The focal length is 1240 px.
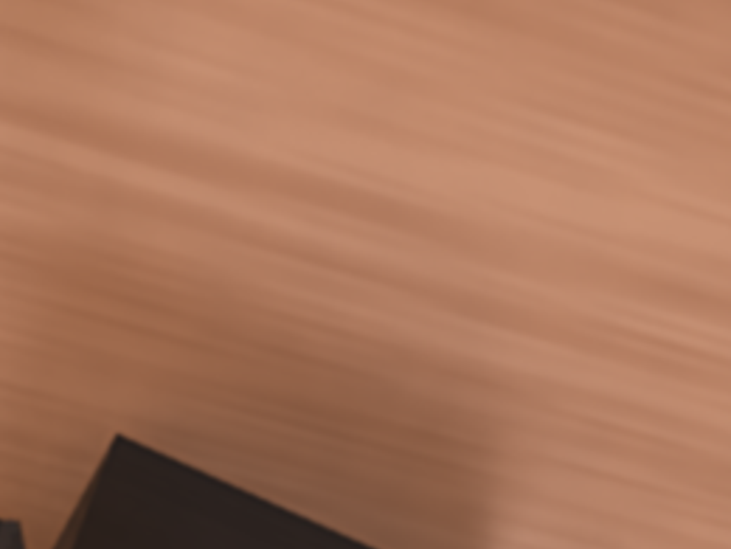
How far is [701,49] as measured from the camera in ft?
0.430

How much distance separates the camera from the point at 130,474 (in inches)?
6.12

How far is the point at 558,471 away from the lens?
6.27 inches

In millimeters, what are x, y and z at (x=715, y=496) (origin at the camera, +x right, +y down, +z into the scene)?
(46, 29, 160)

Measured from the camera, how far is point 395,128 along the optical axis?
0.451ft

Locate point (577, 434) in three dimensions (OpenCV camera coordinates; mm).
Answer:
(27, 20, 156)

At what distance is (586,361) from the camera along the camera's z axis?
15.1 cm

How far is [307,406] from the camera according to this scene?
157 mm

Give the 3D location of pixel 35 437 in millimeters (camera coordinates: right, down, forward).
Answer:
(-43, 21, 162)

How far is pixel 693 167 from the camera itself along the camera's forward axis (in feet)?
0.451

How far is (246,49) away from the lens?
0.441 feet

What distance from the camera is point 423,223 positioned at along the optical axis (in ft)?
0.469

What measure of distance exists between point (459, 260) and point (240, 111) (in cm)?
3.0
